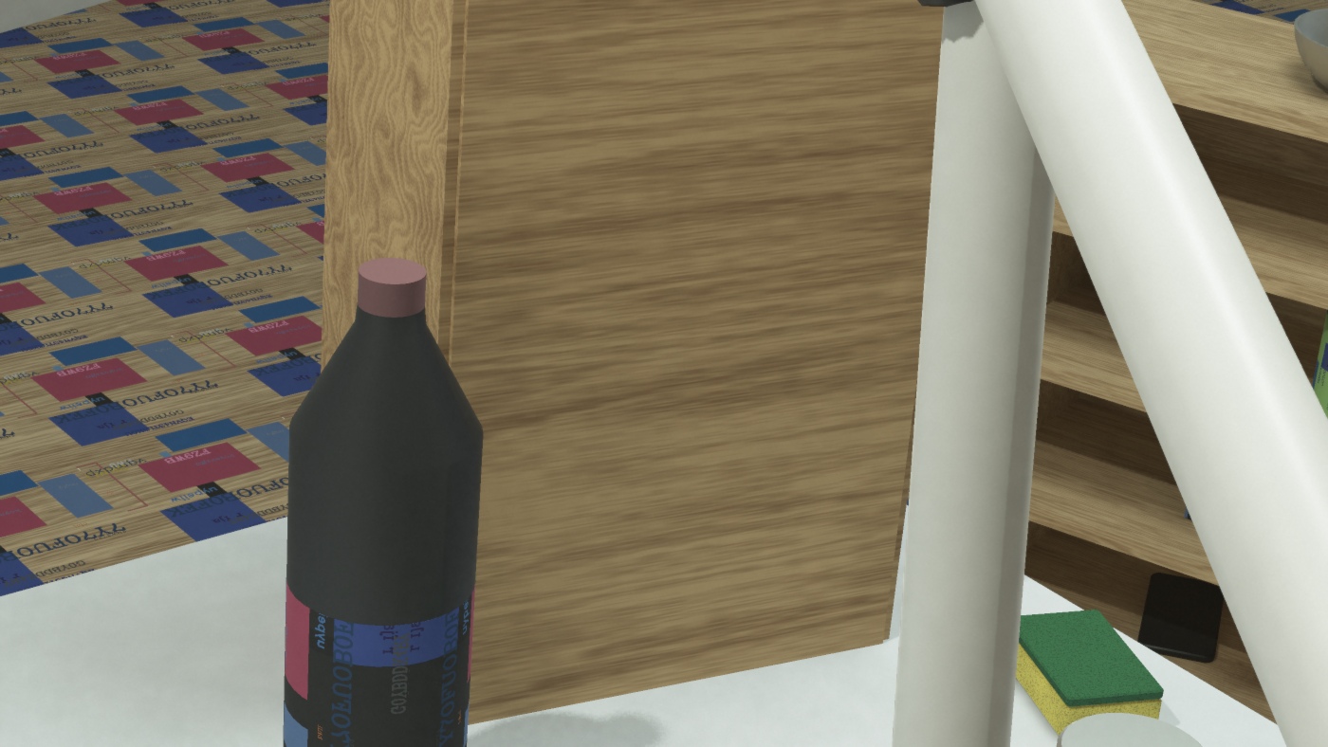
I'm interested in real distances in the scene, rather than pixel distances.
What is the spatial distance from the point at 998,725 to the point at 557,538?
1.479ft

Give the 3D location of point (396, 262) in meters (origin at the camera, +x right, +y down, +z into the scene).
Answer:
(-0.120, -0.050, 1.179)

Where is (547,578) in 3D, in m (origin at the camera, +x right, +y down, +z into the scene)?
(-0.061, 0.108, 1.394)

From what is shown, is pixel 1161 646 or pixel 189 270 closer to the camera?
pixel 1161 646

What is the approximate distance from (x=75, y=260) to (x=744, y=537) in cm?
247.7

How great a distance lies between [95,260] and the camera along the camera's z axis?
3.749 metres

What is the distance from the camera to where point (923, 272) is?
1.422 meters

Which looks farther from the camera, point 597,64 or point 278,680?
point 278,680

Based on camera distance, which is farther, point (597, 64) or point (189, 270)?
point (189, 270)

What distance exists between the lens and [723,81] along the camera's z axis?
4.312ft

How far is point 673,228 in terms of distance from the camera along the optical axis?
1337 millimetres

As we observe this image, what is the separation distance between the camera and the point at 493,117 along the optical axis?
4.147 feet

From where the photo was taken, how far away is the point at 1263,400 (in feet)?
2.294

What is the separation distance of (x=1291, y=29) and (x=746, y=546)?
4.286ft

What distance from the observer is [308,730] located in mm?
1231

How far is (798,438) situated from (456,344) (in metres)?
0.220

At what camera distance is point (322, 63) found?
15.107 ft
